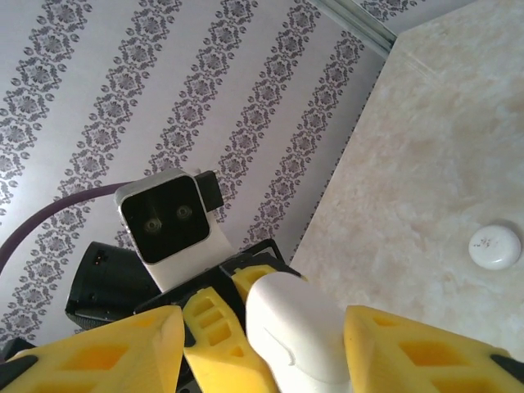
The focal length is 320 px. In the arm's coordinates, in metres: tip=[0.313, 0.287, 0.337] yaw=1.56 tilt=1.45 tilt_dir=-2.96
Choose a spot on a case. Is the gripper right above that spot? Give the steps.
Case: pixel (299, 335)
Where the gripper would land: (293, 330)
Gap right in the picture ≈ 0.001 m
Gap up in the picture ≈ -0.001 m
Picture right, in the arm's axes = (cos(yaw), sin(yaw)) = (cos(1.56), sin(1.56)) = (0.011, 1.000)
Picture up, in the arm's axes = (-sin(yaw), cos(yaw)) = (-1.000, 0.011)
Move = gap right × picture right + gap up × picture up = 0.001 × (0.011, 1.000) + (-0.001) × (-1.000, 0.011) = (0.001, 0.001) m
Target = tip + move = (0.313, 0.287) + (0.001, 0.001) = (0.314, 0.288) m
Length of the move = √(0.001² + 0.001²) = 0.001 m
Lined up (within 0.02 m)? 0.001 < 0.02, so yes
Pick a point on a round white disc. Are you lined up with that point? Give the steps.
Round white disc: pixel (494, 246)
Where the gripper would land: (293, 330)
Gap right in the picture ≈ -0.012 m (as if seen from straight overhead; perspective puts the point's pixel right of the landing spot)
Gap up in the picture ≈ 0.185 m
Picture right, in the arm's axes = (cos(yaw), sin(yaw)) = (cos(1.56), sin(1.56)) = (0.011, 1.000)
Picture up, in the arm's axes = (-sin(yaw), cos(yaw)) = (-1.000, 0.011)
Move = gap right × picture right + gap up × picture up = -0.012 × (0.011, 1.000) + 0.185 × (-1.000, 0.011) = (-0.185, -0.010) m
Target = tip + move = (0.313, 0.287) + (-0.185, -0.010) = (0.128, 0.277) m
Length of the move = √((-0.185)² + (-0.010)²) = 0.185 m
Lined up (within 0.02 m)? 0.185 ≥ 0.02, so no
